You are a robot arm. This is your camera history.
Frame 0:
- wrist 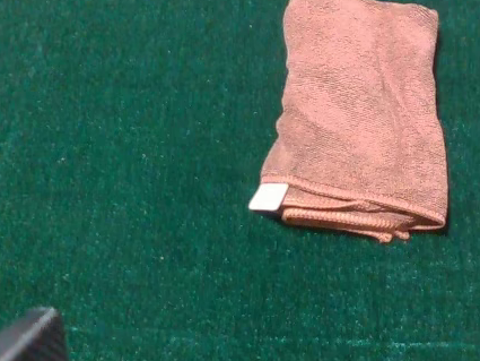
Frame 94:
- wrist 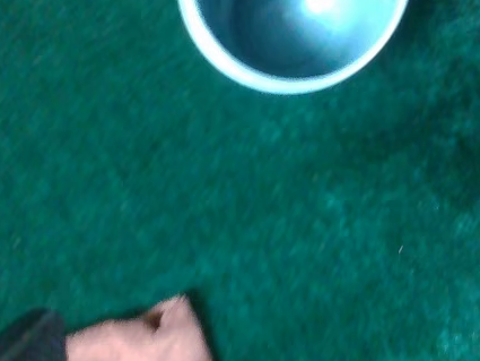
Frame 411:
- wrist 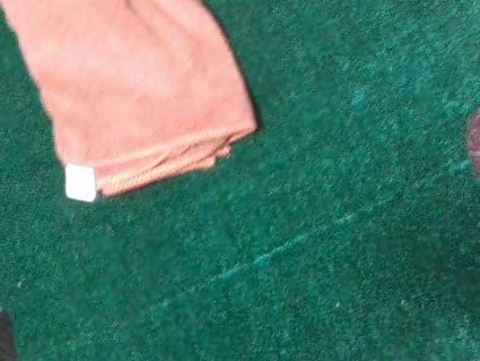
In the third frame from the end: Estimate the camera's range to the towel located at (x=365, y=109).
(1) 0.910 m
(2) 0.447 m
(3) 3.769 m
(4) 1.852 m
2
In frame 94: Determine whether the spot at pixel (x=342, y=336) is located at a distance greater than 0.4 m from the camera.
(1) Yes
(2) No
2
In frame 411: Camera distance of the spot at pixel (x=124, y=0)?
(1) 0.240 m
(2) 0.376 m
2
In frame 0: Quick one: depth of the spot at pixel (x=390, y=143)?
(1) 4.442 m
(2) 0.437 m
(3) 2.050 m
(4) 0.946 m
2
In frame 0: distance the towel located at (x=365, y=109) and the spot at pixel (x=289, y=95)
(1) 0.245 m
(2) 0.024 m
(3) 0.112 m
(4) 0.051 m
4
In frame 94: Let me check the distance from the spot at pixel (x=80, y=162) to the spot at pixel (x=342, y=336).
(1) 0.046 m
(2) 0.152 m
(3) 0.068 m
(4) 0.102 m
2
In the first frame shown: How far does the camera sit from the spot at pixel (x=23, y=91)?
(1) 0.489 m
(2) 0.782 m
1
